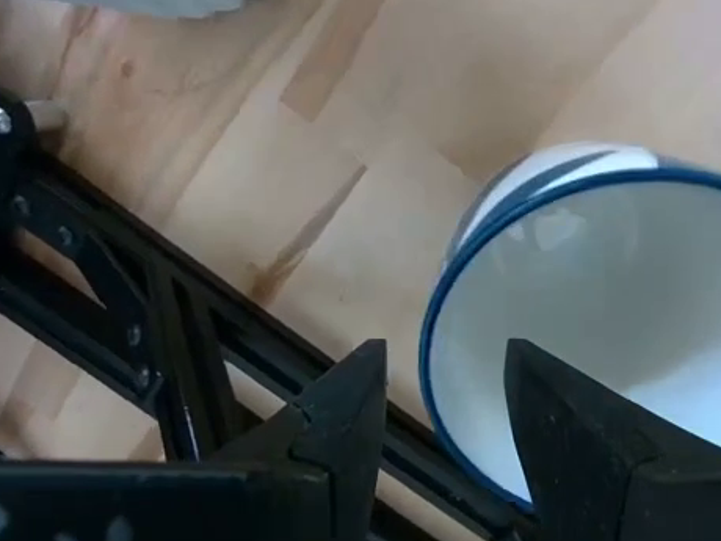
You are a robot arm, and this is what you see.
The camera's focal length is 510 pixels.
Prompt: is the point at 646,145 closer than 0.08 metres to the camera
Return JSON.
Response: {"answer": false}

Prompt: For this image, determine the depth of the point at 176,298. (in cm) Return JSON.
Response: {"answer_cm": 21.8}

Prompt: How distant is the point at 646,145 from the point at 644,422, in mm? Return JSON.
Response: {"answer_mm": 145}

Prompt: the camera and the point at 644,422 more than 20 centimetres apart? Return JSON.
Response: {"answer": false}

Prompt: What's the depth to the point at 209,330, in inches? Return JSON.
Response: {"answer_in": 8.3}

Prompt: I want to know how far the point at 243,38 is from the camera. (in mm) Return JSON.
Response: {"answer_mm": 198}

